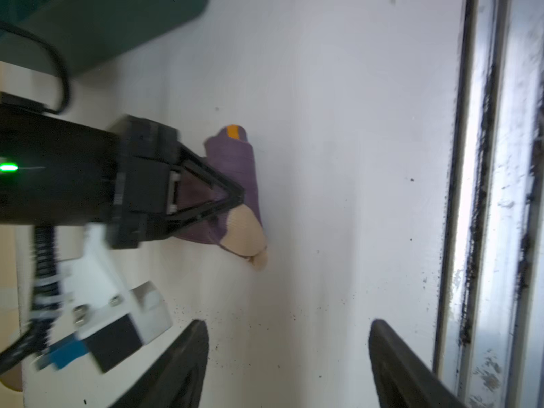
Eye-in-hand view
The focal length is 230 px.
The range from the camera to the roll at pixel (237, 166) is 21 centimeters.
The roll at pixel (237, 166) and the surface at (414, 303) sit about 19 centimeters from each other.
Along the camera's viewing axis, the surface at (457, 353) is 17 centimeters out.
As for the surface at (414, 303) and the surface at (215, 91), the farther away is the surface at (215, 91).
